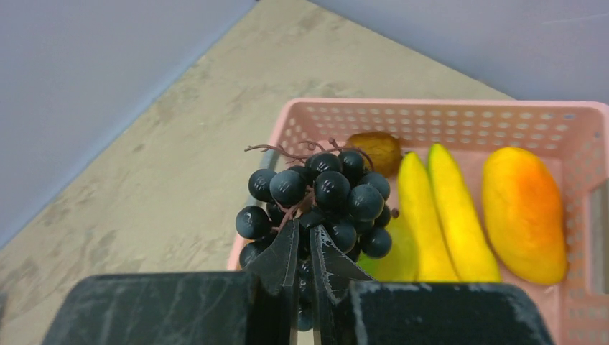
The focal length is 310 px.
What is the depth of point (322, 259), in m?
0.095
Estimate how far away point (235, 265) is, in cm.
29.3
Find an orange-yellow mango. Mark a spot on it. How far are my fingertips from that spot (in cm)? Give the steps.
Where the fingertips would meet: at (306, 232), depth ≈ 14.8 cm
Orange-yellow mango: at (521, 193), depth ≈ 25.8 cm
Forward = object depth - fingertip depth = 25.8 - 14.8 = 11.0 cm
Right of the fingertips ≈ 17.8 cm
Down from the fingertips ≈ -1.2 cm
Distance = √(forward² + right² + down²) = √(11.0² + 17.8² + (-1.2)²) = 21.0 cm
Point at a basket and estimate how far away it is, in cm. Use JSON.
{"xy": [556, 129], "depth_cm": 27.2}
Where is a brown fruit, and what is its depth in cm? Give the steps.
Pixel: (375, 143)
Opposite edges: (370, 158), (390, 136)
Apparent span = √((390 - 370)² + (158 - 136)²) = 30 px
Physical span ≈ 3.4 cm
Depth = focal length × physical span / apparent span = 310 × 3.4 / 30 = 35.1 cm
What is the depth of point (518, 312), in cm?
3.2
